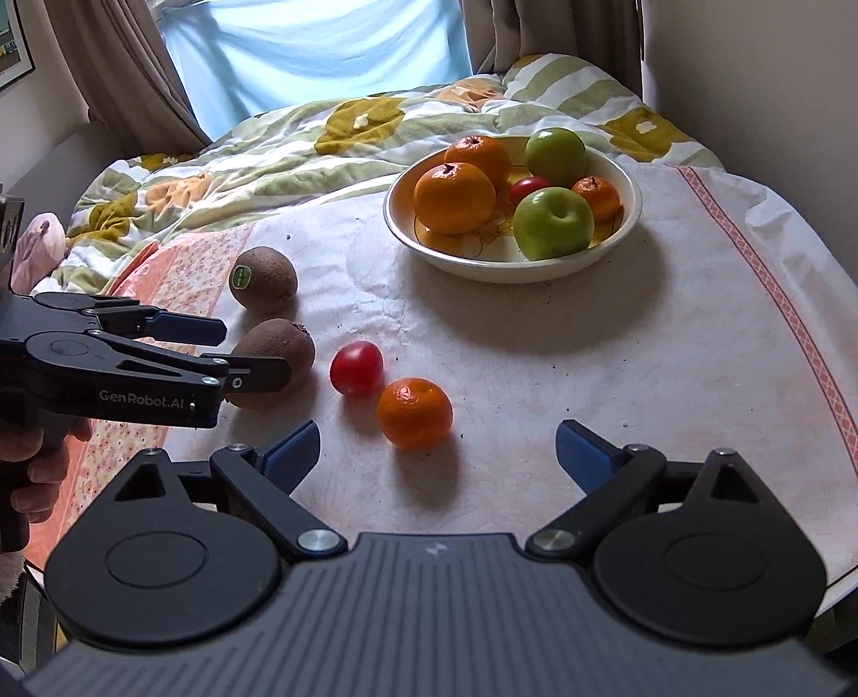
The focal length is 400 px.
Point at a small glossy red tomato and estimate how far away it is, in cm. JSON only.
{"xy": [359, 364], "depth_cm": 21.9}
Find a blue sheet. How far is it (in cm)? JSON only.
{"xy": [245, 59], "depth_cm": 118.0}
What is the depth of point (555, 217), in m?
0.227
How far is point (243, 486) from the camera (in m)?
0.070
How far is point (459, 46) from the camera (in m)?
1.222
